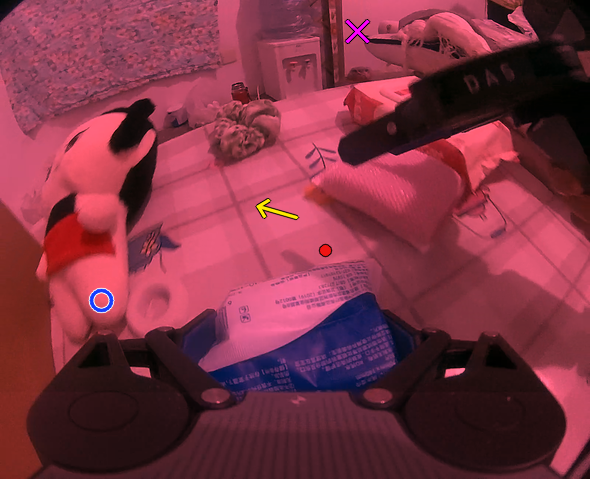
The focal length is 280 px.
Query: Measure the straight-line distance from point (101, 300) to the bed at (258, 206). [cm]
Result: I'd say 14.5 centimetres.
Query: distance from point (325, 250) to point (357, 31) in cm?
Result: Roughly 175.1 centimetres.
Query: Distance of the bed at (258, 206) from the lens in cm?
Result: It's about 23.0 centimetres away.
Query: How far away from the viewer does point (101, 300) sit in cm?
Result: Looks like 15.1 centimetres.
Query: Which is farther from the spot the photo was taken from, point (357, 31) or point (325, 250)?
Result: I think point (357, 31).
